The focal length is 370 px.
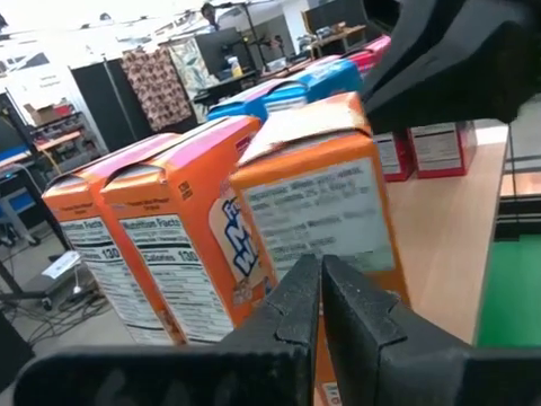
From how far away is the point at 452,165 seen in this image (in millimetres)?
311

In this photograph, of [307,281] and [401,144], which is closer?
[307,281]

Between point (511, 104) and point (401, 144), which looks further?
point (401, 144)

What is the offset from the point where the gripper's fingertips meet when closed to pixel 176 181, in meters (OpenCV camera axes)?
(-0.050, -0.028, 0.031)

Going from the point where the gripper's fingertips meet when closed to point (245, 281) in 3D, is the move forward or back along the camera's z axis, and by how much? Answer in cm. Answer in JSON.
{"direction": "forward", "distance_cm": 5.8}

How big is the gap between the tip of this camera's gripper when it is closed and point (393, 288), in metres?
0.02

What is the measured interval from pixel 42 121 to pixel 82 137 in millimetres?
529

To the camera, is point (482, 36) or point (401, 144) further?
point (401, 144)

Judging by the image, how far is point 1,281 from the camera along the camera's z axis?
9.921ft

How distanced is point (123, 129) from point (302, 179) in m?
5.43

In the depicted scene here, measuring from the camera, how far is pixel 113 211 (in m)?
0.16

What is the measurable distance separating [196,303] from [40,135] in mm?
5242

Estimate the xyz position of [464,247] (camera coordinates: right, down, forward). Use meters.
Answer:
(0.125, 0.029, 0.227)

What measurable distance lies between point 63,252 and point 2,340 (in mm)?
1584

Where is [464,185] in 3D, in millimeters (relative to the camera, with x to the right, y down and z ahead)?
(162, -15, 297)

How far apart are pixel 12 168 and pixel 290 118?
10.016ft

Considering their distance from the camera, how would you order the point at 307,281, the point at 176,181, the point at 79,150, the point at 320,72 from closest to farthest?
1. the point at 307,281
2. the point at 176,181
3. the point at 320,72
4. the point at 79,150

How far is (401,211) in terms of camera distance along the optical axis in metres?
0.29

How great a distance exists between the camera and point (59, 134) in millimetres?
4744

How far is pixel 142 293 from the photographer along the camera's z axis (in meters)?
0.19

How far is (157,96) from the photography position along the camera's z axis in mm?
5360

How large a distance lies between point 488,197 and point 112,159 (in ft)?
0.85

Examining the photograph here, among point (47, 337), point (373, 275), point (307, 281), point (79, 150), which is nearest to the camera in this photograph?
point (307, 281)

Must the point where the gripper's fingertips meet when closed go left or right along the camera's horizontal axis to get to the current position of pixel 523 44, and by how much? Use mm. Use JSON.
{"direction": "right", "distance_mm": 80}

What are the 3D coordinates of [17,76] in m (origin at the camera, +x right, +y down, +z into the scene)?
(-3.114, -1.562, 4.610)

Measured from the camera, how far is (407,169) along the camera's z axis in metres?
0.34

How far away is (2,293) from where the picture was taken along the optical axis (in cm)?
275.5
